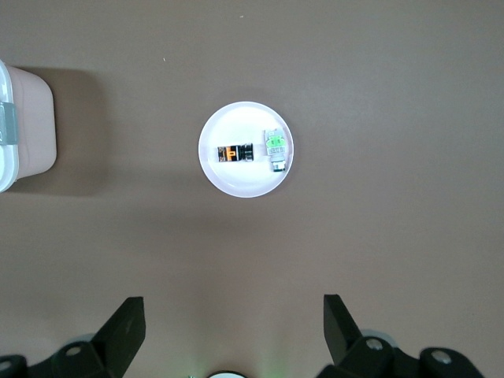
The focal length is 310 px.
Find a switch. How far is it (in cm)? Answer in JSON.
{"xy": [235, 152], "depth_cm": 57.2}
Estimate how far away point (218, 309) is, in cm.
67.2
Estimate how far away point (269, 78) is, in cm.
57.7
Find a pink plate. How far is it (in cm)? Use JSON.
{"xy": [240, 180], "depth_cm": 61.3}
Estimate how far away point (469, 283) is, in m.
0.62
